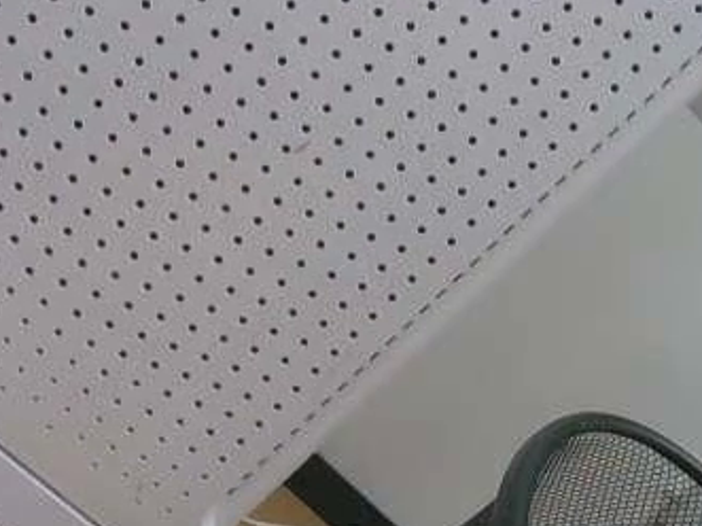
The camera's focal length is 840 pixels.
distance camera to the point at [276, 30] = 47.3 centimetres.
distance camera to the point at [107, 493] = 51.7 centimetres.
estimated depth of the point at [132, 62] = 47.7 centimetres.
the point at [37, 213] z-depth = 49.1 centimetres.
the point at [187, 132] z-depth = 48.2 centimetres.
camera range to the point at [507, 166] = 48.1 centimetres.
the point at [5, 1] depth value = 47.5 centimetres.
